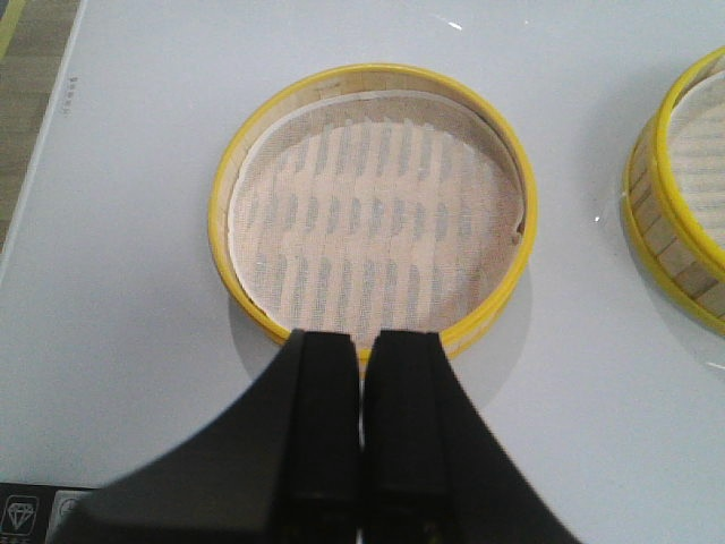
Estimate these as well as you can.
Query: What is the distance between the camera and the spot at pixel (x=598, y=66), in mm?
Result: 475 millimeters
Query: Measure how far the spot at pixel (x=598, y=66) and the spot at pixel (x=582, y=435) are from each other. (Unit: mm)
Result: 303 millimeters
Query: How far does the spot at pixel (x=309, y=297) sit from the spot at pixel (x=630, y=244), in mm?
Result: 236 millimeters
Query: Give the depth of the spot at pixel (x=152, y=492) relative to the camera. (Unit: mm)
Result: 65 millimeters
